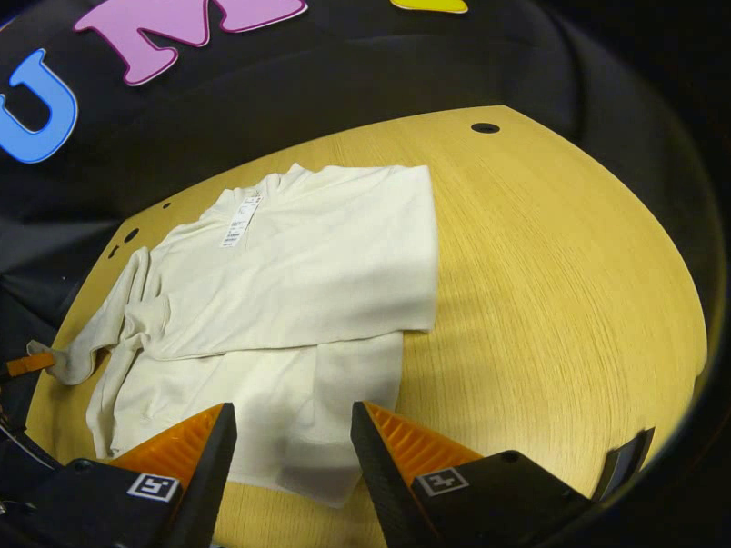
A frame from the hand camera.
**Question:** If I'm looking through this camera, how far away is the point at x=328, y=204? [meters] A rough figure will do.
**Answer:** 0.38m

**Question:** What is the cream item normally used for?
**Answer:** Wearing as clothing

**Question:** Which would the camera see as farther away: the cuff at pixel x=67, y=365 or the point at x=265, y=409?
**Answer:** the cuff at pixel x=67, y=365

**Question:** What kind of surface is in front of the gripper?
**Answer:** It is a light wood-grain tabletop.

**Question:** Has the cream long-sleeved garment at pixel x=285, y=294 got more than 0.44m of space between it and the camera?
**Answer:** no

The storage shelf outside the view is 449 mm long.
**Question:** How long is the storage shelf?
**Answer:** 449 mm

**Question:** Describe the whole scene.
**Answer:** A cream garment with a white tag lies partly folded on a light wooden table. Black and orange gripper fingers reach in from the bottom, and another orange tip is at the left edge near a sleeve. Behind the table is a black backdrop with colourful letters in blue, pink and yellow.

